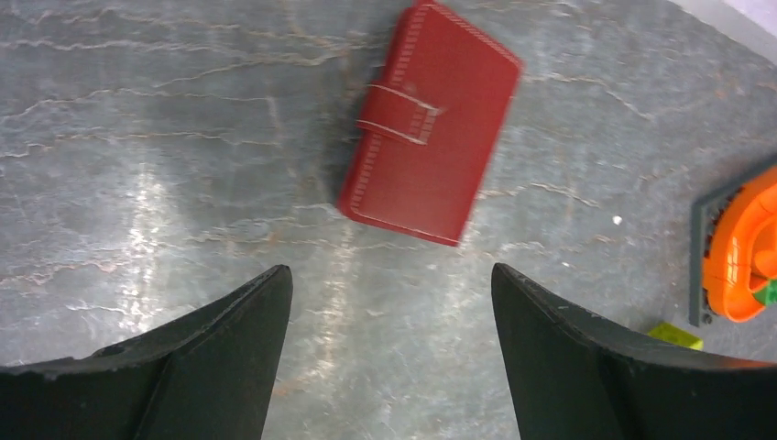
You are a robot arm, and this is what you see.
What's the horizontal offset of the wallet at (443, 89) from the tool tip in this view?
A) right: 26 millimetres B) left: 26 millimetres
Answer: A
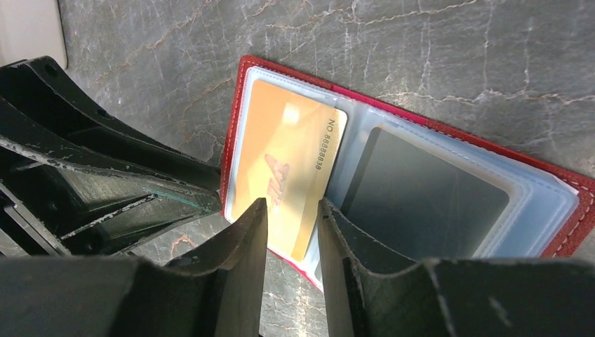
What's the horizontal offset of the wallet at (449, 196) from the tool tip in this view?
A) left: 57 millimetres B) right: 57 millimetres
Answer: B
